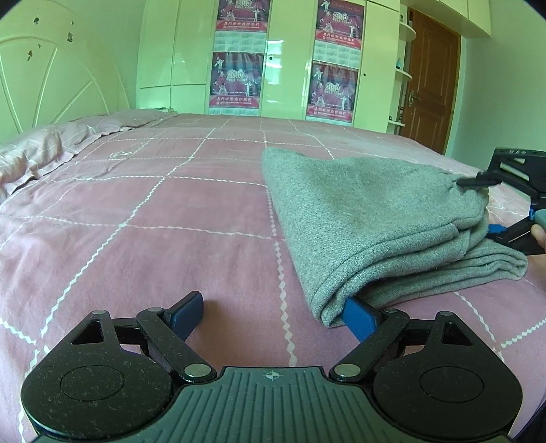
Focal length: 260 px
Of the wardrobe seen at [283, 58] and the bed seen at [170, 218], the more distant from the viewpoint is the wardrobe.
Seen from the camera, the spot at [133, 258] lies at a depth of 0.17 meters.
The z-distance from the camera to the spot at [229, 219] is 0.25 meters.
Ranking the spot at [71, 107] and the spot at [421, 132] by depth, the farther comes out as the spot at [421, 132].
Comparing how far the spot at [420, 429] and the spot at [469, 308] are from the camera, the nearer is the spot at [420, 429].
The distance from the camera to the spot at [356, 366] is 0.06 meters.
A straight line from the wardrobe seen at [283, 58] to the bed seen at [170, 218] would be 1.89 meters long.
